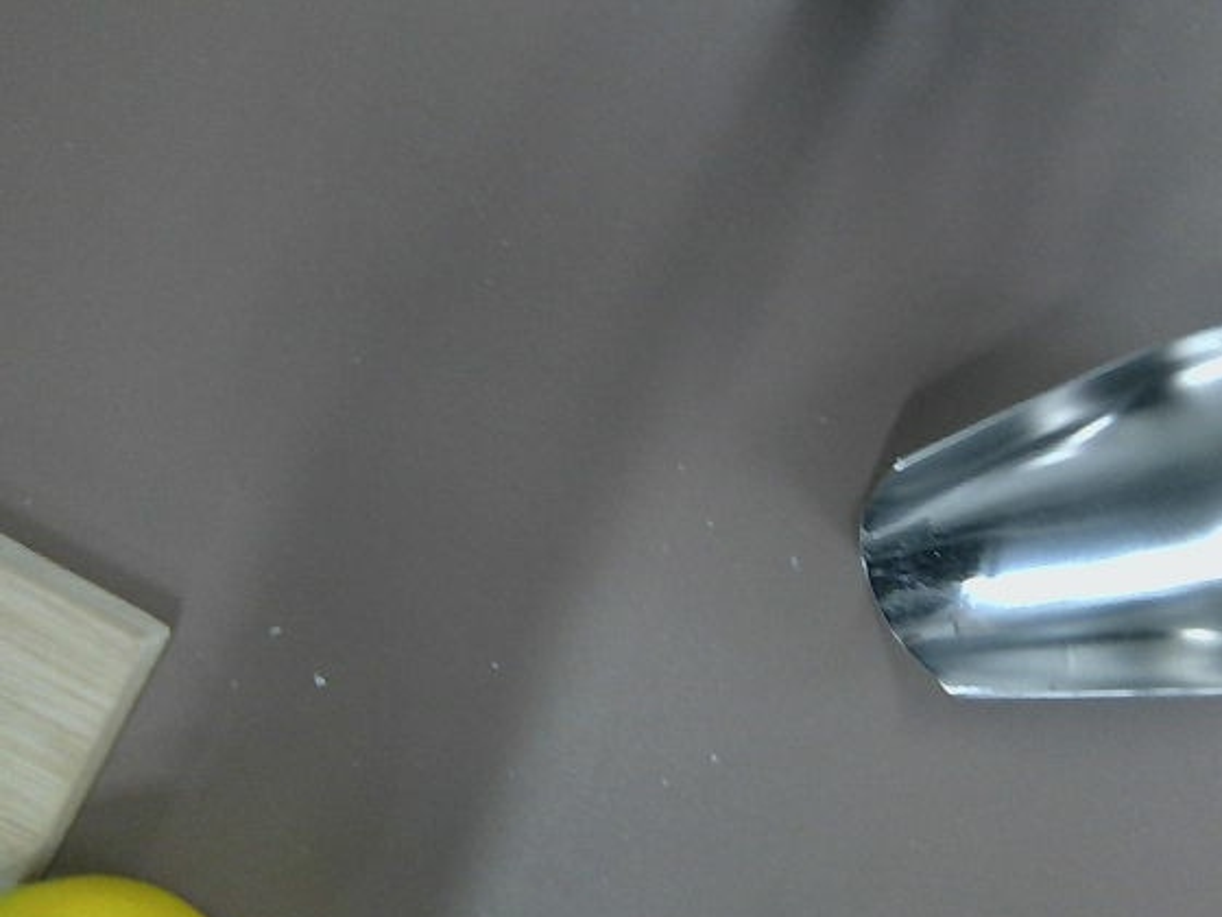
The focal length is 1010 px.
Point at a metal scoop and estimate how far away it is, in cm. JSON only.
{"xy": [1170, 525], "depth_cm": 27.0}
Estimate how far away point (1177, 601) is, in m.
0.274
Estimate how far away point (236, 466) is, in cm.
29.4
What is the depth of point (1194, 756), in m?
0.301
